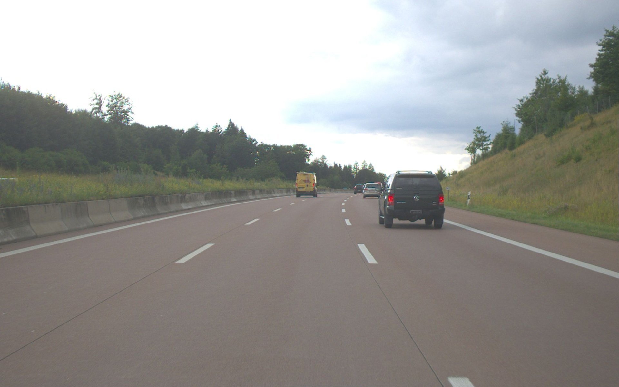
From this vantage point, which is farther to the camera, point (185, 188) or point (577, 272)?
point (185, 188)

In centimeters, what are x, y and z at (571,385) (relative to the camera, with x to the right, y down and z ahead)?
(196, 145, 822)

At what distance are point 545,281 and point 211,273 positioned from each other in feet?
17.1

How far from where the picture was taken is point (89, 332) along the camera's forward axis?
1076 cm

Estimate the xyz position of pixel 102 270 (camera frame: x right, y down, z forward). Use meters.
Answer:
(-3.32, 1.30, 17.90)

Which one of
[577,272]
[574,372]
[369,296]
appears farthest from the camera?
[577,272]

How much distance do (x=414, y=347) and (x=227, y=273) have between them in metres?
7.97

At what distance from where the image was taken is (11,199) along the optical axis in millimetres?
26203

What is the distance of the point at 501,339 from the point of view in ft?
34.7

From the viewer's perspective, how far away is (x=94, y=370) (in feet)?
28.4

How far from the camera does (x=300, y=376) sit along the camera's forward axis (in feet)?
27.9

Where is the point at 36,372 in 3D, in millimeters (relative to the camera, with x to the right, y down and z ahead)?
(-2088, 1402, 8524)

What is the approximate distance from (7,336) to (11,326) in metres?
0.72

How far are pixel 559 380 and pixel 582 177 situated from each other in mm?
58743

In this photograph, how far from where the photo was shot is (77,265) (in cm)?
1862

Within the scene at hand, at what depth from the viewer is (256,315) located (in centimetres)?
1217

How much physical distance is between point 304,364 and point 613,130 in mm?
72653

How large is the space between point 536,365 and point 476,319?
3.05 metres

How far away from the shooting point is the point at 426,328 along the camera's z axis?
1124 cm

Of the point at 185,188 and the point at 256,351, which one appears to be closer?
the point at 256,351

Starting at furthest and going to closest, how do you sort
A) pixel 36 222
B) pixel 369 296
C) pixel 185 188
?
pixel 185 188 > pixel 36 222 > pixel 369 296

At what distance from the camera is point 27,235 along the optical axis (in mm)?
26140

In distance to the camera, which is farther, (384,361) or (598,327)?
(598,327)
